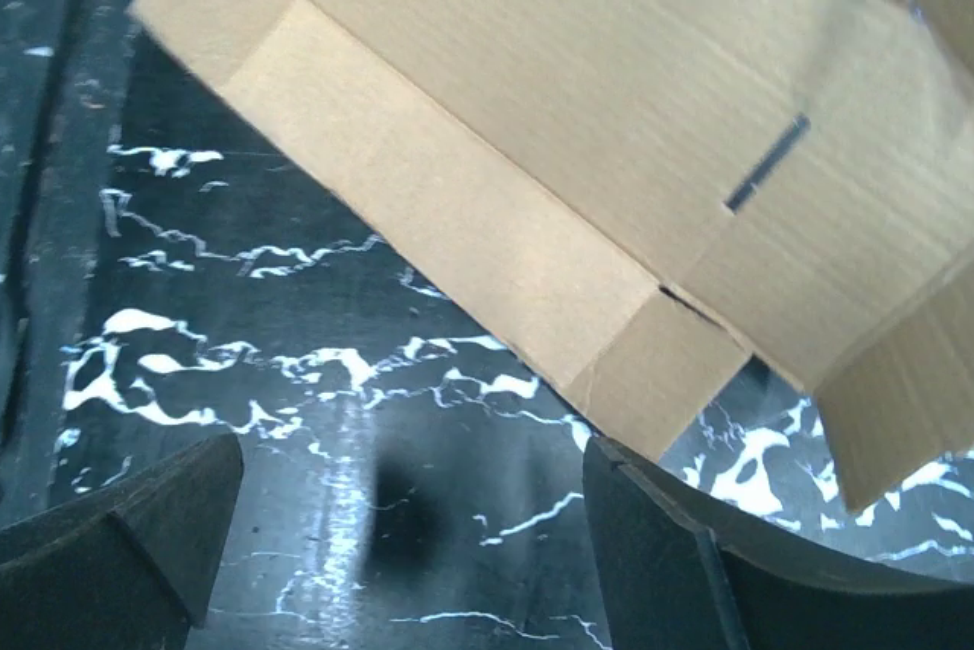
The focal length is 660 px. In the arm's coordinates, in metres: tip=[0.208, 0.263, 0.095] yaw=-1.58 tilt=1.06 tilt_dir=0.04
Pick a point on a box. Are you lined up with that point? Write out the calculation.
Box: pixel (697, 183)
Where the gripper would land if lowered vertically: (433, 466)
Offset right in the image ~ 0.083 m
Offset up in the image ~ 0.083 m
Image right, in the arm's axes = (cos(yaw), sin(yaw)) = (cos(-1.58), sin(-1.58)) = (-0.009, -1.000)
Image up, in the arm's axes = (-sin(yaw), cos(yaw)) = (1.000, -0.009)
Move = offset right * image right + offset up * image up = 0.083 * (-0.009, -1.000) + 0.083 * (1.000, -0.009) = (0.082, -0.084) m
New position = tip + move = (0.208, 0.263) + (0.082, -0.084) = (0.290, 0.179) m
Distance to move = sqrt(0.082**2 + (-0.084)**2) = 0.117 m
Lined up (within 0.02 m)? 0.117 >= 0.02, so no
